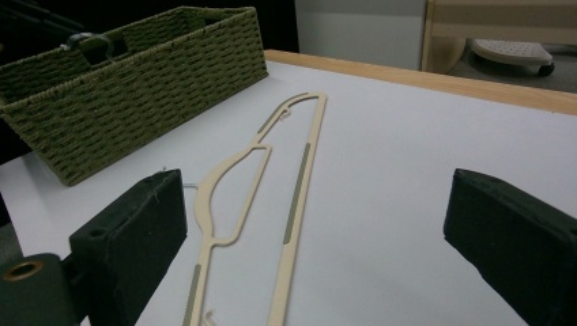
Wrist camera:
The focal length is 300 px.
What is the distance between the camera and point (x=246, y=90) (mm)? roughly 531 millimetres
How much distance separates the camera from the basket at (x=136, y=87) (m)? roughly 0.405 metres
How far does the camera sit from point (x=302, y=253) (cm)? roughly 25.1 centimetres
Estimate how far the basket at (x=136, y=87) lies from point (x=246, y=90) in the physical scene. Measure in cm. roughly 18.7 centimetres
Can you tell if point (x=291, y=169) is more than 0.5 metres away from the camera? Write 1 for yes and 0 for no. 0
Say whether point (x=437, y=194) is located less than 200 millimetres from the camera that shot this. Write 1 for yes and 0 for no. 0
